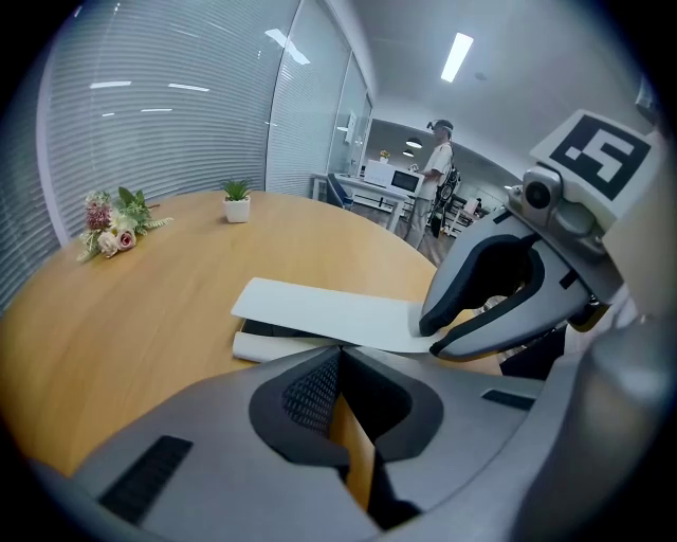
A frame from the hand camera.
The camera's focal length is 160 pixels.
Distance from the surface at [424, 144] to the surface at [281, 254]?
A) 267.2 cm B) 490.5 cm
B) 490.5 cm

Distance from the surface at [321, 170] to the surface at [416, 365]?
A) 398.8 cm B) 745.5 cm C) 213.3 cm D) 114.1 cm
C) 213.3 cm

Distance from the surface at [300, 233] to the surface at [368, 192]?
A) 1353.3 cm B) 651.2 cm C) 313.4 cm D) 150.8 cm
D) 150.8 cm

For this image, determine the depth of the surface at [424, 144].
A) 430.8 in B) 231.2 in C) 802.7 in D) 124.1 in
D) 124.1 in

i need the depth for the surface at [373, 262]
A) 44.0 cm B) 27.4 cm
B) 27.4 cm

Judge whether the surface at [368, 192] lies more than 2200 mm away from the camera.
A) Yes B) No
B) No

